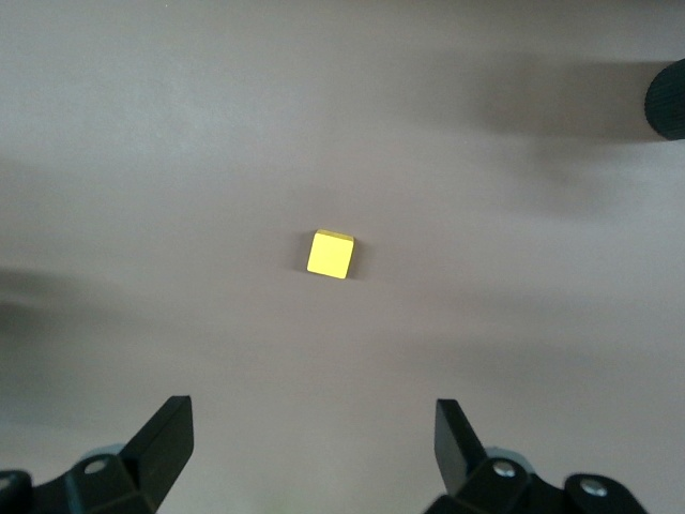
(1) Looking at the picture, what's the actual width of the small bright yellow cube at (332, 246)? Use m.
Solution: 0.049
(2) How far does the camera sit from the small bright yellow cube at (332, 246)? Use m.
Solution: 0.517
